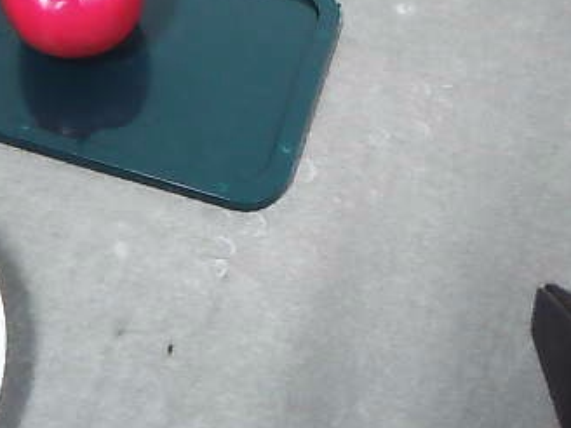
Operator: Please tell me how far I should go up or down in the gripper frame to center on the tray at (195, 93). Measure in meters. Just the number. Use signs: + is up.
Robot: -0.070
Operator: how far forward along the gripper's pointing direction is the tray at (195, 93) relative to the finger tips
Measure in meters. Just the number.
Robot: 0.310
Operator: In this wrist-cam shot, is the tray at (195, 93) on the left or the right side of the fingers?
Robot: left
